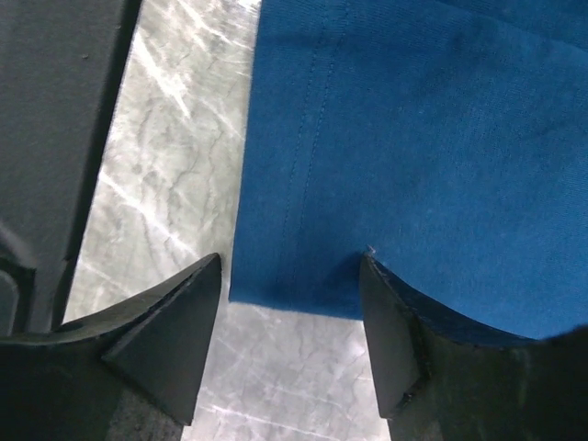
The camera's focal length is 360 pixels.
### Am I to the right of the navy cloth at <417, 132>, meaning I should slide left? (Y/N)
N

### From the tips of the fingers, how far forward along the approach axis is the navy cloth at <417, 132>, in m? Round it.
about 0.03 metres

